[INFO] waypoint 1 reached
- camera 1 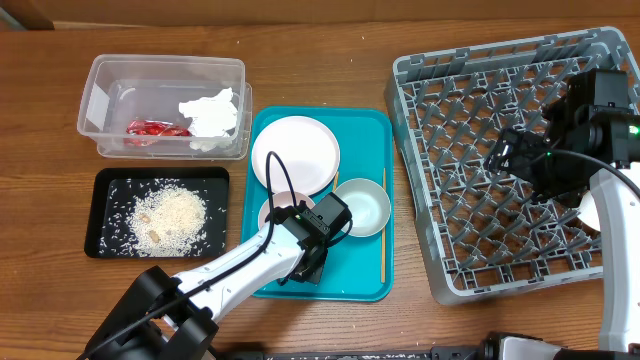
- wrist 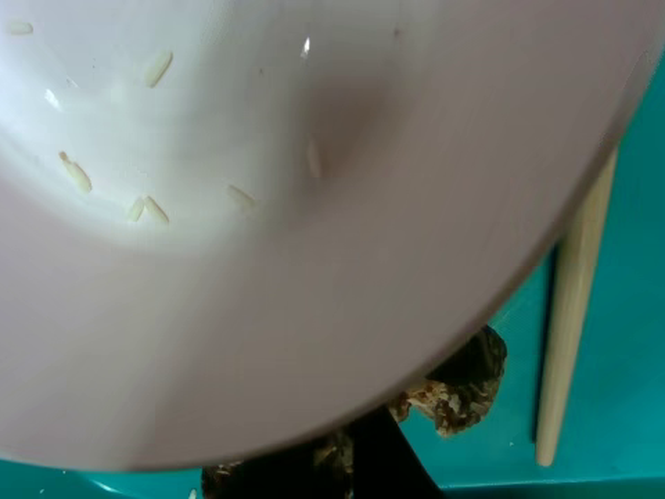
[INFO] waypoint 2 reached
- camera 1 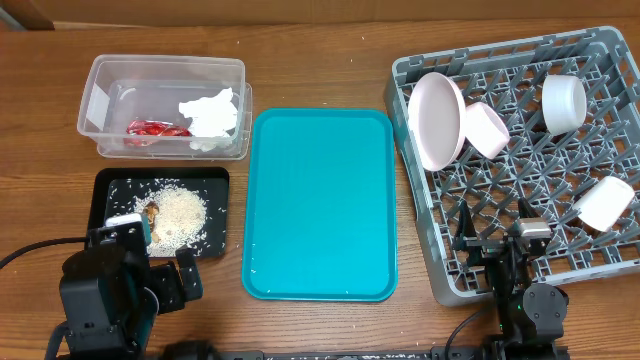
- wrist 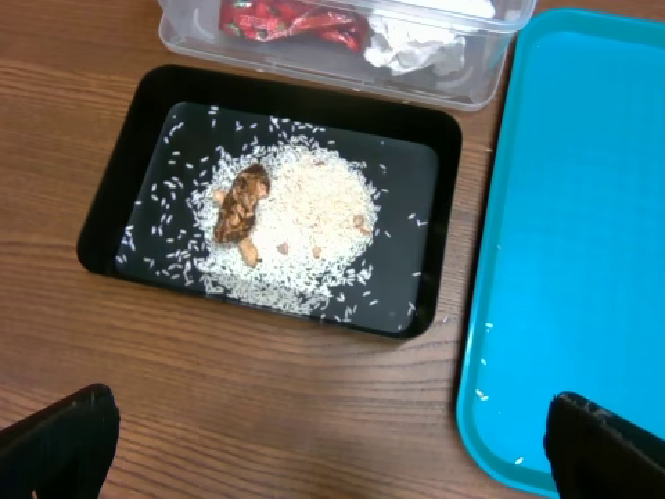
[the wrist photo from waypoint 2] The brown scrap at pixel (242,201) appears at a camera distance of 0.36m.
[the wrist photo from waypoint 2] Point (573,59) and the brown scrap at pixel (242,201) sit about 0.33m from each other.
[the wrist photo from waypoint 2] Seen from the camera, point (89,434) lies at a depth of 0.08m.
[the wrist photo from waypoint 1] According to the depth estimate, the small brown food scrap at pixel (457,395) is 0.09m from the camera.
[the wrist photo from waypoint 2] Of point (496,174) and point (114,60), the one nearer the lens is point (496,174).
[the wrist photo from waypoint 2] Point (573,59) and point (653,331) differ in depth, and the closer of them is point (653,331).
